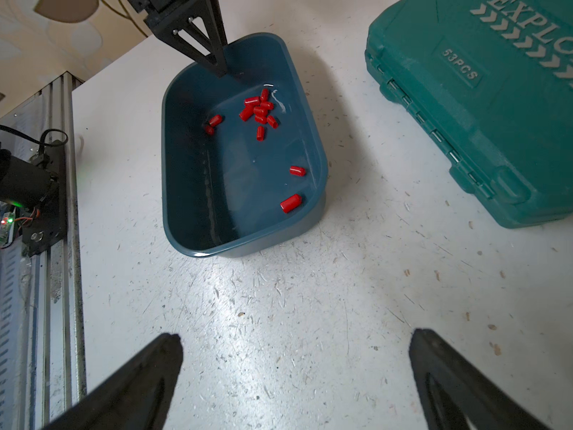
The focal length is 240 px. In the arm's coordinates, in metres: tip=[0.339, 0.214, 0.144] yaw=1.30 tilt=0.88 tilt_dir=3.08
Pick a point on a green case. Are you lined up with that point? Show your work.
Green case: at (499, 111)
Where the gripper would land if lowered vertically: (327, 331)
Gap right in the image ≈ 0.147 m
Gap up in the image ≈ 0.153 m
Image right, in the arm's axes = (cos(yaw), sin(yaw)) = (cos(1.30), sin(1.30)) = (0.267, 0.964)
Image up, in the arm's axes = (-sin(yaw), cos(yaw)) = (-0.964, 0.267)
Move = gap right · image right + gap up · image up = 0.147 · (0.267, 0.964) + 0.153 · (-0.964, 0.267) = (-0.108, 0.183) m
Goal = tip + move = (0.339, 0.214) + (-0.108, 0.183) = (0.231, 0.397) m
Distance to move = √((-0.108)² + 0.183²) = 0.212 m
Lined up (within 0.02 m)? 0.212 ≥ 0.02, so no
